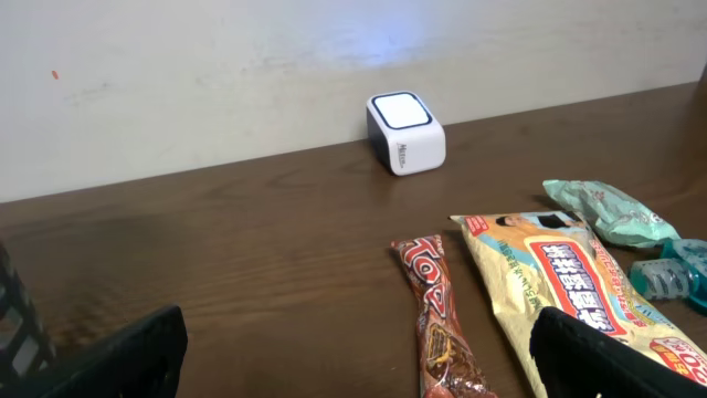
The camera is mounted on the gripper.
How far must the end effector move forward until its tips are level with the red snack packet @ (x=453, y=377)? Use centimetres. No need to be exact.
9

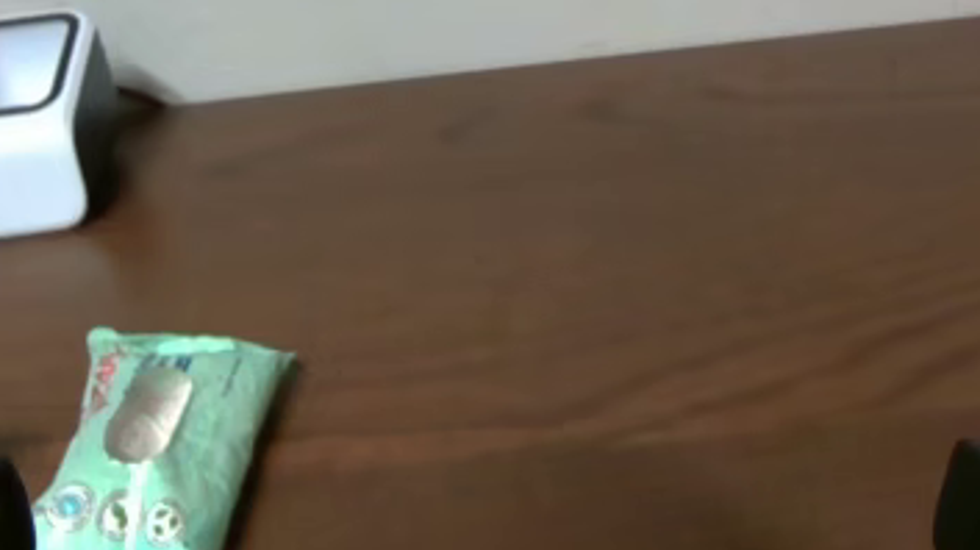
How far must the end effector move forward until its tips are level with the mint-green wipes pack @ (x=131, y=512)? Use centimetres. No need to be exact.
14

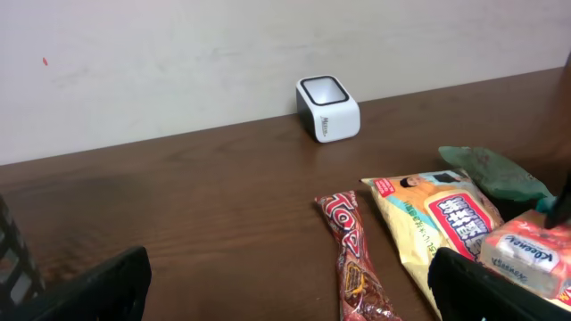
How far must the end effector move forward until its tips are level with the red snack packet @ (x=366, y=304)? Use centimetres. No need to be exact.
9

